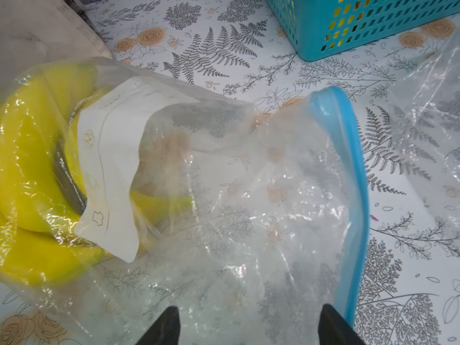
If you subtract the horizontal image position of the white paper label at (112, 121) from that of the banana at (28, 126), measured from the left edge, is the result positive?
no
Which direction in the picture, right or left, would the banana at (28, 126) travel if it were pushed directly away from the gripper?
left
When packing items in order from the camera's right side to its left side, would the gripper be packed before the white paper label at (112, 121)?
yes
